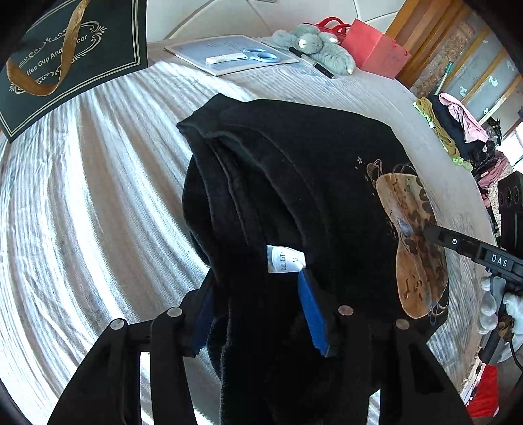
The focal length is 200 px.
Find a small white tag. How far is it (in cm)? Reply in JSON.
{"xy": [282, 259], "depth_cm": 11.7}
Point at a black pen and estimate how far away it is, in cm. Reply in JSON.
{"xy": [296, 52], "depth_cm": 30.2}
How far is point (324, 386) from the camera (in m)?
0.09
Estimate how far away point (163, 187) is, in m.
0.14
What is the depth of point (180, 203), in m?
0.14
